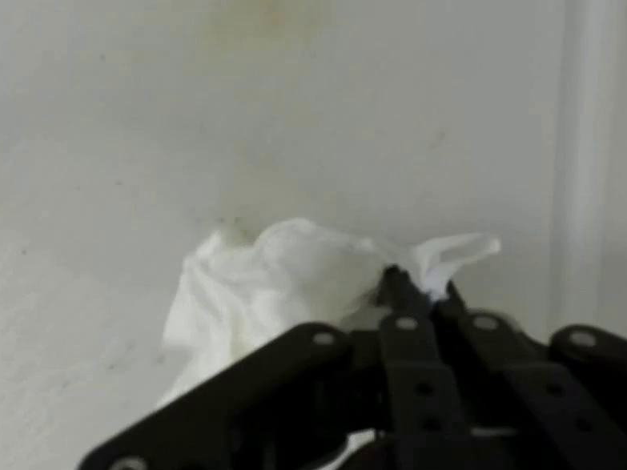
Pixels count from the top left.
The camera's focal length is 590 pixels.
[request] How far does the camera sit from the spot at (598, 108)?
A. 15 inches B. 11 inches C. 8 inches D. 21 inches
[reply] C. 8 inches
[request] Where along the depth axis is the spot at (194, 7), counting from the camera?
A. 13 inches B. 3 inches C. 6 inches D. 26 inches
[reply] C. 6 inches
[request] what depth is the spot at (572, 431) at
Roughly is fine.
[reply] 3 inches
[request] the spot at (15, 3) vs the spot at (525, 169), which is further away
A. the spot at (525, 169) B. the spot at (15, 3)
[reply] A. the spot at (525, 169)
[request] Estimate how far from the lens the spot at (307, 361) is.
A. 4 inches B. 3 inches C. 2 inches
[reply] A. 4 inches
